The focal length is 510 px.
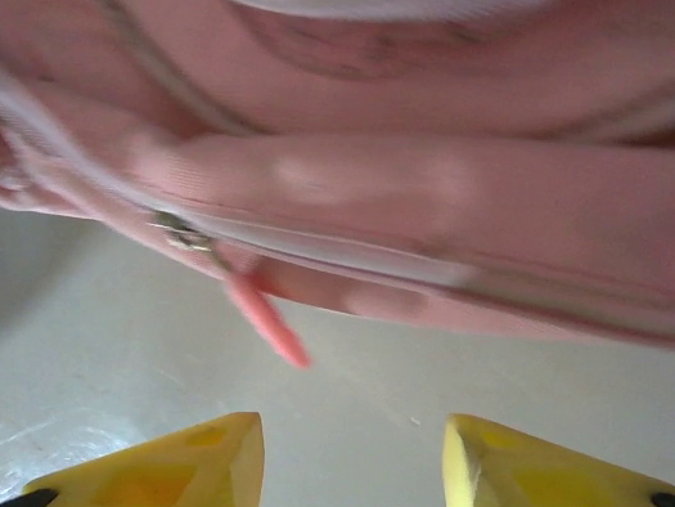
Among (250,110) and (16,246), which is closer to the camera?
(250,110)

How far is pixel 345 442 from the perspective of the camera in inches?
6.51

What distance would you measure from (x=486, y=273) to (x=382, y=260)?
0.062ft

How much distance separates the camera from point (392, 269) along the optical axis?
0.312 feet

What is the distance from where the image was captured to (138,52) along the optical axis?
12.2 cm

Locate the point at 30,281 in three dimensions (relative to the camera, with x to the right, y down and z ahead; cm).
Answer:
(-14.9, 1.3, 24.5)

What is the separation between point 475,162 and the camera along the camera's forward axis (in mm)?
90

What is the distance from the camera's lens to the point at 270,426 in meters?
0.18

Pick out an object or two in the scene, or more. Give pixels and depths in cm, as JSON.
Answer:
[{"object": "bag", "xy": [451, 193], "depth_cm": 9.1}]

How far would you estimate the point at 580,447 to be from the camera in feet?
0.43

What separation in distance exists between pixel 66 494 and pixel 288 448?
0.393ft

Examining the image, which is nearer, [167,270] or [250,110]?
[250,110]

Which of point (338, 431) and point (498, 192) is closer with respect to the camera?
point (498, 192)

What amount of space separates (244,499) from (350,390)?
8.5cm

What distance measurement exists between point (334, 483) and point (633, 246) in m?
0.12

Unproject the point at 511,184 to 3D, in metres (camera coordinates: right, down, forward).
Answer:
(0.031, -0.012, 0.090)

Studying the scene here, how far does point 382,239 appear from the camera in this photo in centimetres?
9.4

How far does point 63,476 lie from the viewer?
0.07 meters
